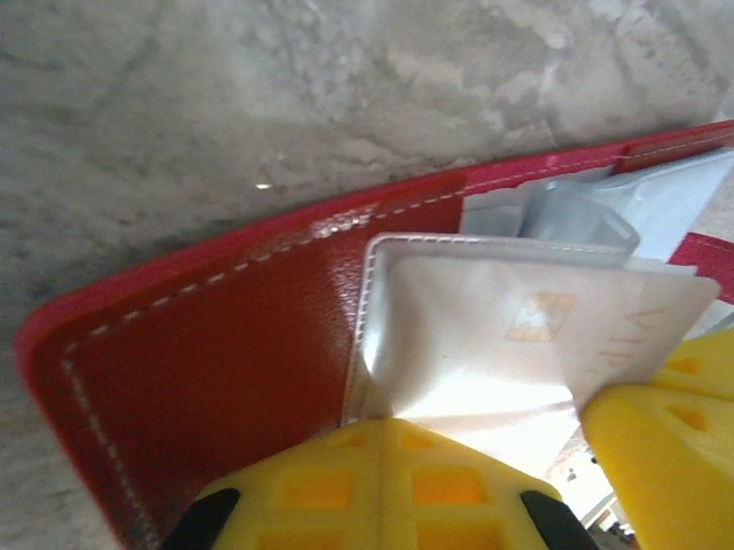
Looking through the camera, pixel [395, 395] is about 3.3 in away.
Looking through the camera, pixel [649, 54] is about 3.2 in away.
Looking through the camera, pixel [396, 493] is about 2.5 in away.
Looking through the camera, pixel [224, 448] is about 2.6 in away.
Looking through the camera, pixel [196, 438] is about 2.4 in away.
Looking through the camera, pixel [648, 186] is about 3.7 in away.
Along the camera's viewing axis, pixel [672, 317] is 3.0 in out.
